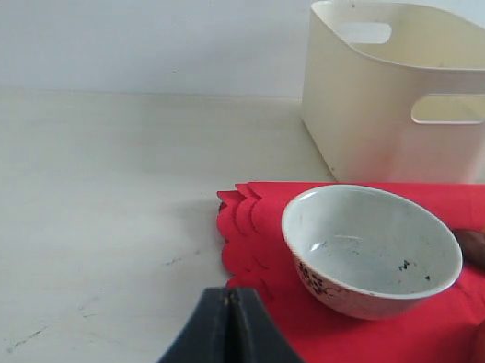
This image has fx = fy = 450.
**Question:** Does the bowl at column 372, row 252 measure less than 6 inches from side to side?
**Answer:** yes

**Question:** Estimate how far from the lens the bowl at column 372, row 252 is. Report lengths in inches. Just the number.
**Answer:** 14.6

